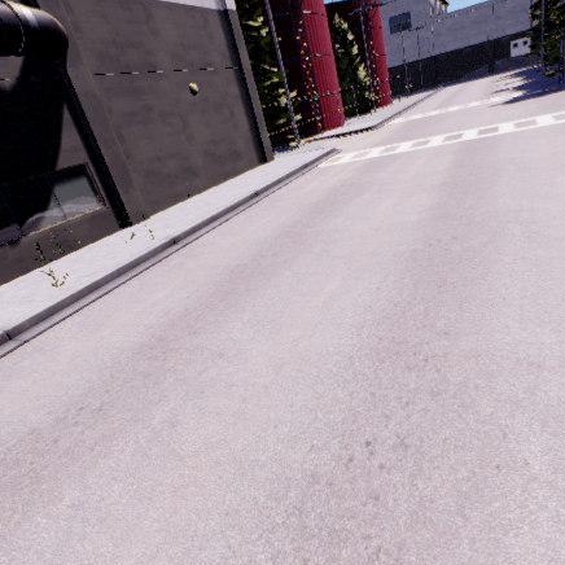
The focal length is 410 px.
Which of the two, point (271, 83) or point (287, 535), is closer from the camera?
point (287, 535)

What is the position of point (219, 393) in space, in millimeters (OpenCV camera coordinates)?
(-722, 1307, 4821)

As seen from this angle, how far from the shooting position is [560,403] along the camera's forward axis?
3308mm

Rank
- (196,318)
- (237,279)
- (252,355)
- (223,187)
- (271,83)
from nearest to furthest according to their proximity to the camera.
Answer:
(252,355) → (196,318) → (237,279) → (223,187) → (271,83)

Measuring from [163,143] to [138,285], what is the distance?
32.8 feet

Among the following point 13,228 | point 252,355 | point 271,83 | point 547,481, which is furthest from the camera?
point 271,83

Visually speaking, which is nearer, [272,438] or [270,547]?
[270,547]

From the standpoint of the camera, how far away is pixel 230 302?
7.30 meters

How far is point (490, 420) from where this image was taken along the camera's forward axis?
132 inches

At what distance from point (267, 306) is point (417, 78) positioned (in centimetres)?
8699

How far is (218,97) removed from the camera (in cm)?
2110

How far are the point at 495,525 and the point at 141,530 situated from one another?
2.69m

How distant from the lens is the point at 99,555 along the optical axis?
3212 millimetres

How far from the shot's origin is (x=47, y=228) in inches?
520

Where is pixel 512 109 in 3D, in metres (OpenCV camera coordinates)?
(12.35, -9.18, 22.03)

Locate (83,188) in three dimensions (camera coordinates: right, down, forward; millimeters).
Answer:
(-6537, -3045, 14494)

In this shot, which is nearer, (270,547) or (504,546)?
(504,546)

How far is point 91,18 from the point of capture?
49.6 ft

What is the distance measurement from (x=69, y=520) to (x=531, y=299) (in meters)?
5.40

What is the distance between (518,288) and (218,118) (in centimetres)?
1872

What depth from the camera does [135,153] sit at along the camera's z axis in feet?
53.6

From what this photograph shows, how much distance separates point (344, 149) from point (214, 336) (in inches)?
789

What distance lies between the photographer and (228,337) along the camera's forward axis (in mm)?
6075
